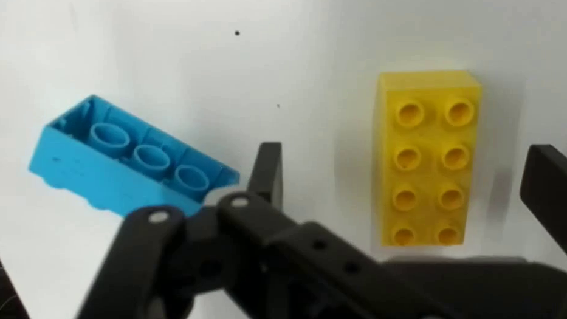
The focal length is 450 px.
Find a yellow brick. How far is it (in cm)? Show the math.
Location: (429, 163)
Opposite edges: (424, 246), (429, 71)
Apparent size = sqrt((429 - 424)^2 + (246 - 71)^2) = 175 px
Actual size: about 6.6 cm
Distance from the camera = focal length * actual size / apparent size = 450 * 6.6 / 175 = 17.0 cm
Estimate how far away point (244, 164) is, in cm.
18.3
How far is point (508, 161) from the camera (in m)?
0.178
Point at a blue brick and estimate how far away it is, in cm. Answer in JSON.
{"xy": [112, 172], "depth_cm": 14.9}
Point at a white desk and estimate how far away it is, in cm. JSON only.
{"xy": [312, 67], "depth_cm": 16.5}
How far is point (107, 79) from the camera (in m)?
0.169
